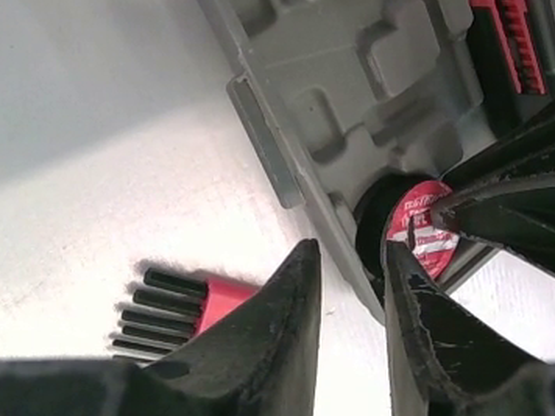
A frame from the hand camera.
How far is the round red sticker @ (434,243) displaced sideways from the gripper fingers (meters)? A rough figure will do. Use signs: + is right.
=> +0.03
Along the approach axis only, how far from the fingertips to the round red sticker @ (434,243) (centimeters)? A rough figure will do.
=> 5
